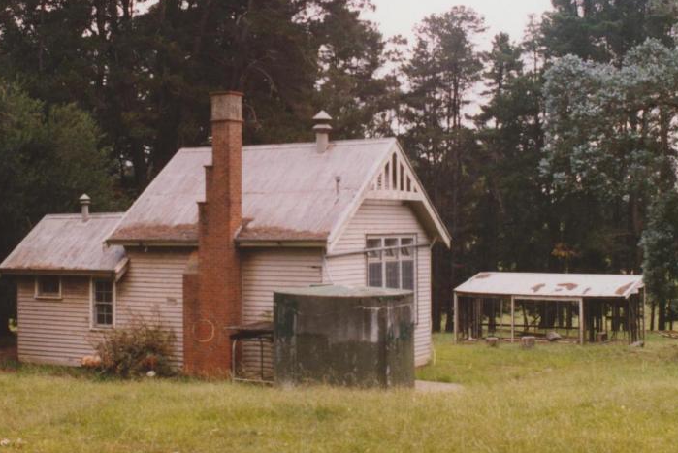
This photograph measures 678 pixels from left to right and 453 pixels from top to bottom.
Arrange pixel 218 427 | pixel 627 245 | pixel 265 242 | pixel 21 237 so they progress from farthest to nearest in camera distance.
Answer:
pixel 627 245 > pixel 21 237 > pixel 265 242 > pixel 218 427

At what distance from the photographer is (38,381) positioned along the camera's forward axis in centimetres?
1894

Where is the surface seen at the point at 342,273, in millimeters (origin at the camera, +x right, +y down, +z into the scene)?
(88, 1082, 21820)

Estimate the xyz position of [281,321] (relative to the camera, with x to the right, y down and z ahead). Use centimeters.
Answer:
(-114, 189, 1868)

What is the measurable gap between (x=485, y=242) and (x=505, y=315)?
1293 centimetres

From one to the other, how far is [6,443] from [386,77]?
39.6 m

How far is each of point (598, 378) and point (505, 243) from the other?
30045 mm

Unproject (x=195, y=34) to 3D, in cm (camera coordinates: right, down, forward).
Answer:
(-584, -782, 3807)

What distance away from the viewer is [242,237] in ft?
71.4

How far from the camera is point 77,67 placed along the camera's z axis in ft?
119

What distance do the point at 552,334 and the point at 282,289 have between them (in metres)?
17.0

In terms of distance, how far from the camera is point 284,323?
1860 centimetres

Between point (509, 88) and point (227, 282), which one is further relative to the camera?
point (509, 88)

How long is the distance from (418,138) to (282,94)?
571 inches

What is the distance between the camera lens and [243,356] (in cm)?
2209

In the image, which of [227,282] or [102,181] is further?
[102,181]

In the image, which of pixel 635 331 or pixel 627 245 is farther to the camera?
pixel 627 245

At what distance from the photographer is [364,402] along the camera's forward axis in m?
14.4

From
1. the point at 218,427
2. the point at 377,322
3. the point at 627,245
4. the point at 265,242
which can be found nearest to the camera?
the point at 218,427

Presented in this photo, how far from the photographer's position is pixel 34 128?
3026 cm

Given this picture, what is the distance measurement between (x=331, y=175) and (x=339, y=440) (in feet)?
38.3

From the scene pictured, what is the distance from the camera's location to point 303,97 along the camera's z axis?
39.0 metres

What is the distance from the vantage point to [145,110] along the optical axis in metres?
36.7
